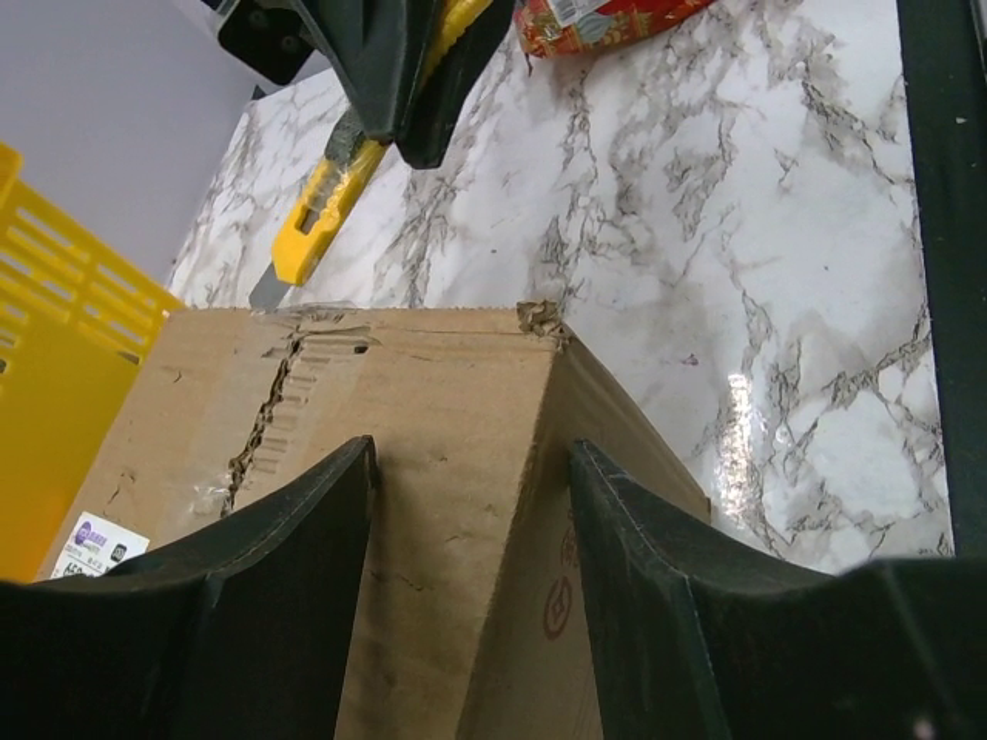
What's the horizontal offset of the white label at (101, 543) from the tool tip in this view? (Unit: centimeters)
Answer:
12.7 centimeters to the left
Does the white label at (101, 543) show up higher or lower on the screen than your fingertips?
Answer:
lower
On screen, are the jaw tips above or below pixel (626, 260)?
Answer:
below
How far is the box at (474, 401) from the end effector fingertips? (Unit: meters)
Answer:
0.013 meters
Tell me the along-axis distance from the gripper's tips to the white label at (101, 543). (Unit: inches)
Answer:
0.2 inches
